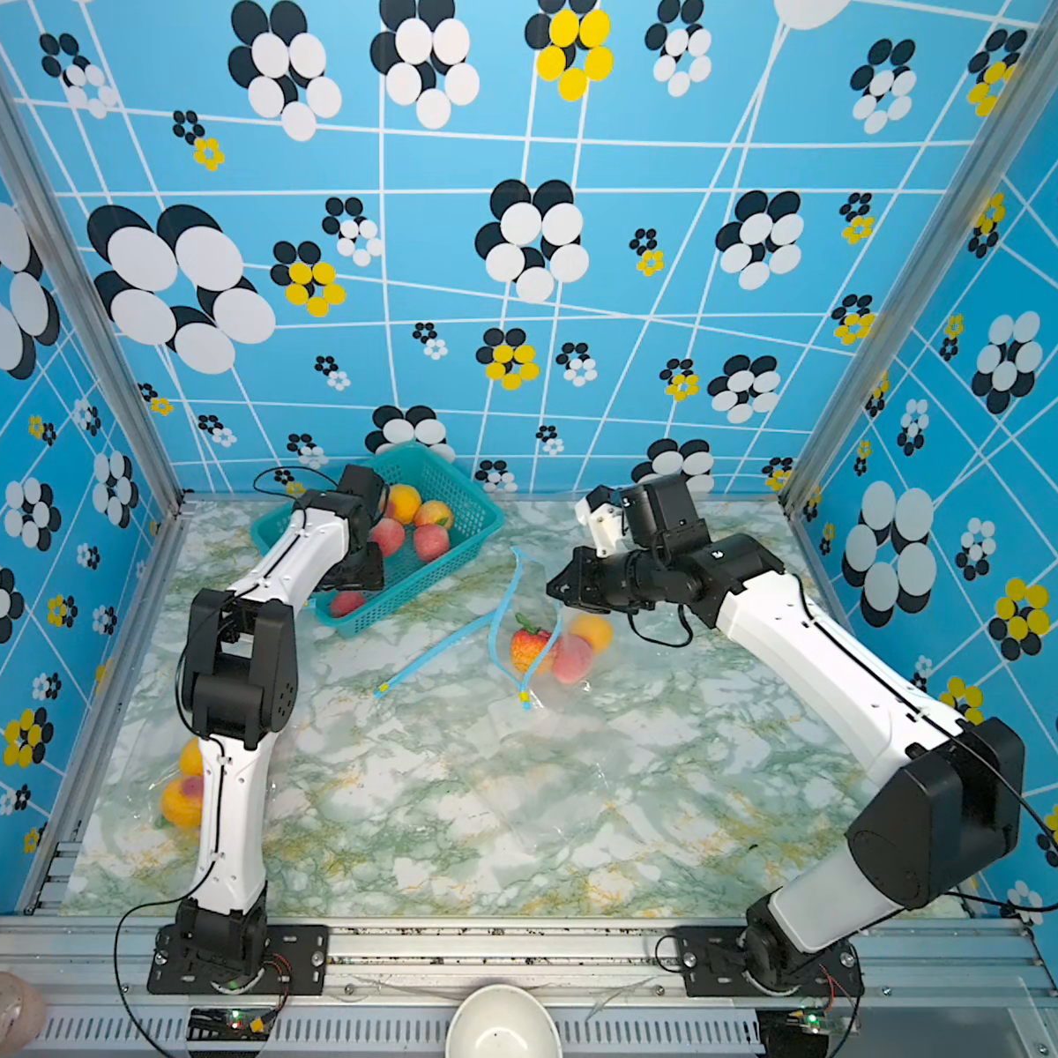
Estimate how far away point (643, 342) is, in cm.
102.7
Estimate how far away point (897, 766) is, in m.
0.445
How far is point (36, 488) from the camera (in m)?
0.879
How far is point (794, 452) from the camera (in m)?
1.195
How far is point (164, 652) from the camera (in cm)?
102.3
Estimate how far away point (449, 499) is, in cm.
115.0
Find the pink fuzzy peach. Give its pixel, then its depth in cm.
(575, 659), 87.9 cm
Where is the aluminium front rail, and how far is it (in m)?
(398, 982), 0.744 m
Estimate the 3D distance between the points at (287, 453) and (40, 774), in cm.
63.7
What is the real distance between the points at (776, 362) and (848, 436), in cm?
20.0
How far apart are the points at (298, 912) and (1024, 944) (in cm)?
87.0
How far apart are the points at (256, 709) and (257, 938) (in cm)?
27.2
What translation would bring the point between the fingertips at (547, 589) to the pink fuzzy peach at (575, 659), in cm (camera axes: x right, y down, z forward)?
4.6, 9.7, 5.8
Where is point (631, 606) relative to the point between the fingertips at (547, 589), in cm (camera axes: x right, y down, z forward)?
7.3, 1.3, -11.2
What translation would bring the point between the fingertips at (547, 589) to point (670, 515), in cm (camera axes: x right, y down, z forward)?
8.9, -8.2, -18.9
